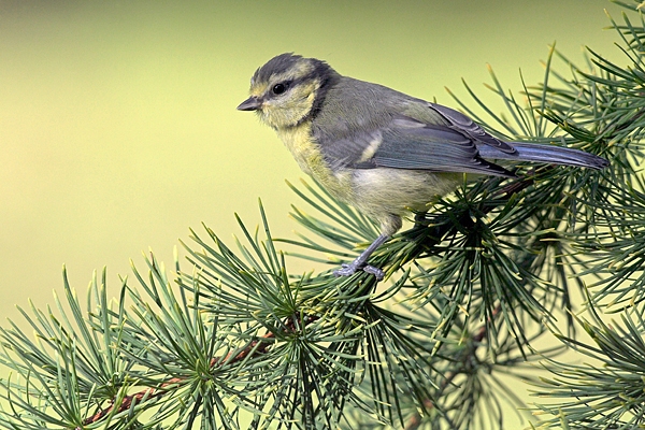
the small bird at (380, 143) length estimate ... 11.3 cm
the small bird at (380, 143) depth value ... 35.0 cm
